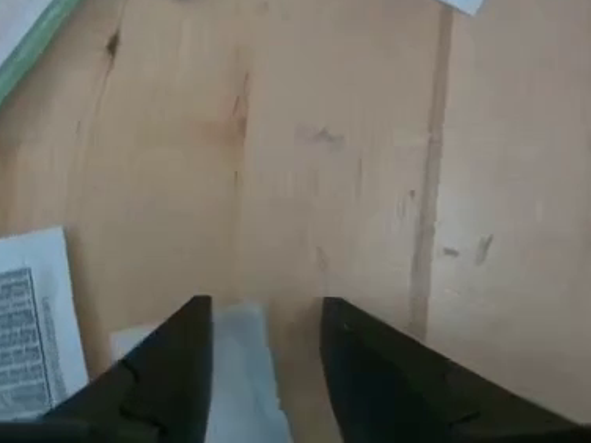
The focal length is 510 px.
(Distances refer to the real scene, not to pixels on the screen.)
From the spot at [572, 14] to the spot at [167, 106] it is 9.1 centimeters.
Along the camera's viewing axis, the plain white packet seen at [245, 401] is 10.9 centimeters out.
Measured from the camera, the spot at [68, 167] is 11.0 centimeters away.
